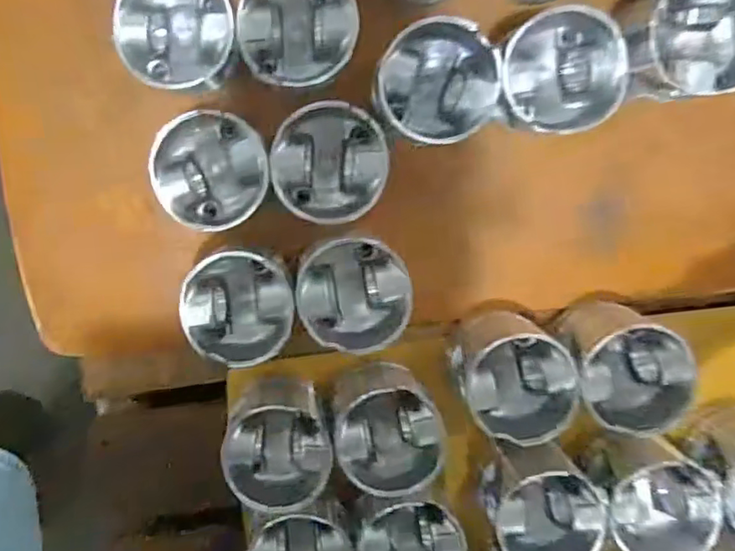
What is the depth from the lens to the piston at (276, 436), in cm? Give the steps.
Edge pixels: (276, 376), (276, 513)
Physical span across the line of sight ≈ 11.5 cm
Apparent span = 513 - 376 = 137 px
Focal length ≈ 580 px
Distance = focal length × physical span / apparent span = 580 × 11.5 / 137 = 48.7 cm
